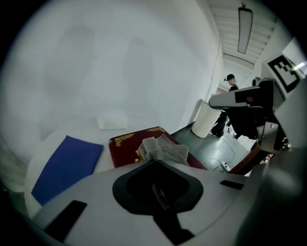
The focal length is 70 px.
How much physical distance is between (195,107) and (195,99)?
0.232 meters

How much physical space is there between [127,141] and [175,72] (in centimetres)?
69.6

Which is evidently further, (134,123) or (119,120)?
(134,123)

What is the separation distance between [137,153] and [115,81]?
388mm

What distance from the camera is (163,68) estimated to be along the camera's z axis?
46.9 centimetres

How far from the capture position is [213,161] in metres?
1.003

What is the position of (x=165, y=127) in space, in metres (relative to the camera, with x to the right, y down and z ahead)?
(0.143, 0.052, 0.943)

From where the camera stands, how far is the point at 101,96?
324 mm

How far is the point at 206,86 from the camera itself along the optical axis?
126.9cm

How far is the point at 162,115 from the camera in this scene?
0.779 meters

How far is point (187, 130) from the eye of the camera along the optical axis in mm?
1564

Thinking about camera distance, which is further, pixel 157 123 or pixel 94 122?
pixel 157 123

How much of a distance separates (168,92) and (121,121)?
21.34 inches

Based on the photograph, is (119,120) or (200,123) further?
(200,123)

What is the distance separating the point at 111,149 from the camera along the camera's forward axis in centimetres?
13.5

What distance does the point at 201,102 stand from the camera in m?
1.513

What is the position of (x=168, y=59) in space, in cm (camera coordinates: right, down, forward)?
(11.0, -49.2, 44.7)
